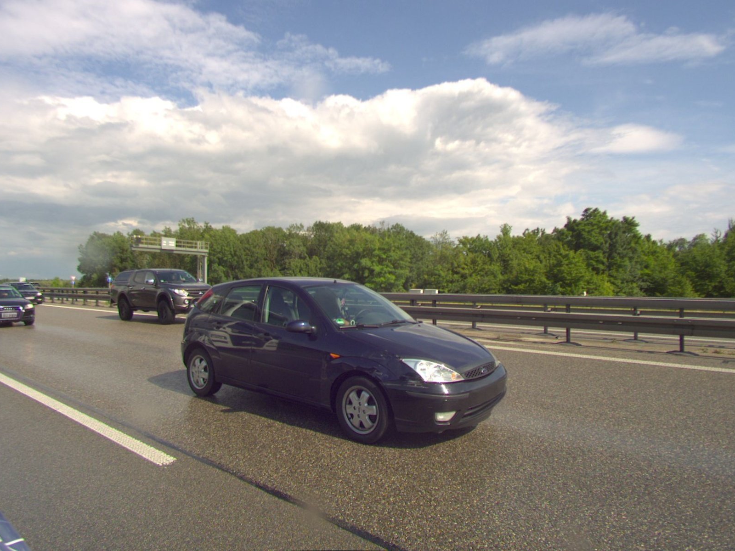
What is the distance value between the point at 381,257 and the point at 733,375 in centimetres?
4562

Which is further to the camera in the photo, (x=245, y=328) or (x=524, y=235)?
(x=524, y=235)

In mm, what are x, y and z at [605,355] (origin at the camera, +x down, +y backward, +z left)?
(1409, -8634, -4323)

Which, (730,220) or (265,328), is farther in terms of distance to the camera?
(730,220)

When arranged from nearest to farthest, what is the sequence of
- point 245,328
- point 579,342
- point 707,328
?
point 245,328
point 707,328
point 579,342

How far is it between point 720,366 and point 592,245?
5054 cm

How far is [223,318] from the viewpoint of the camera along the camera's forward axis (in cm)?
535

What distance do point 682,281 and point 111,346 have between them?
46882 mm

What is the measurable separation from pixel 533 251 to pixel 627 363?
51.4m

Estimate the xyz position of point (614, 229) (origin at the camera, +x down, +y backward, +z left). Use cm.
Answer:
(-515, -5466, -2840)

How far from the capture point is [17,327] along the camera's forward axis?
14750mm

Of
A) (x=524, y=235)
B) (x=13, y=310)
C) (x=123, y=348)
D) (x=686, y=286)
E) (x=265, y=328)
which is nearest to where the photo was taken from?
(x=265, y=328)

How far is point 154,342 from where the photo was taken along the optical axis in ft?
34.8

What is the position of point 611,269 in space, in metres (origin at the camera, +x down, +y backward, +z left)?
(-0.63, -53.63, -27.45)

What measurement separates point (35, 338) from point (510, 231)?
60.0 meters

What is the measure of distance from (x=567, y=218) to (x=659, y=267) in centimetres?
1146

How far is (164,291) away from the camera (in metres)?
14.8

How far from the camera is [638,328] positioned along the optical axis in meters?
9.12

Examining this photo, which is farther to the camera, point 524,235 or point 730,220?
point 524,235

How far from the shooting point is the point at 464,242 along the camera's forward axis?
62068 millimetres

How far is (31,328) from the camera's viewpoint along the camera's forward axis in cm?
1444

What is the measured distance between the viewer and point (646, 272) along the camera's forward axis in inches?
2094

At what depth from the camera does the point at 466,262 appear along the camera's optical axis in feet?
174
